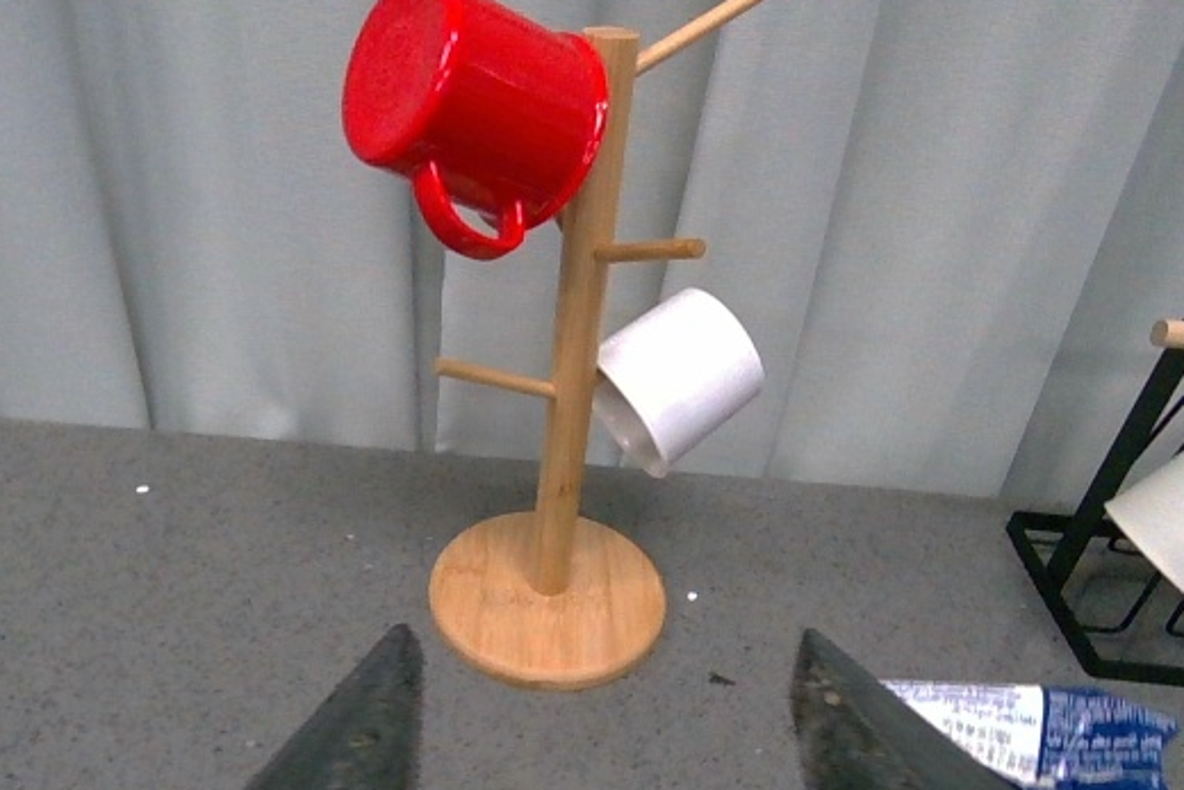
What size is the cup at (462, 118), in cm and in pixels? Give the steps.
Real size ≈ 9.2 cm
Edge pixels: (349, 65), (584, 175)
Size in pixels = √((584 - 349)² + (175 - 65)²) = 259 px
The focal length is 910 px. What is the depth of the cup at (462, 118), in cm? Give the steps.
Depth = focal length · real size / size in pixels = 910 · 9.2 / 259 = 32.3 cm
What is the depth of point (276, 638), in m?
0.470
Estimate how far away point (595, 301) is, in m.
0.391
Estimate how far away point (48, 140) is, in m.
0.507
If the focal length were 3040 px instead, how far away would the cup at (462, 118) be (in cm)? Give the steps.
Depth = focal length · real size / size in pixels = 3040 · 9.2 / 259 = 108.0 cm
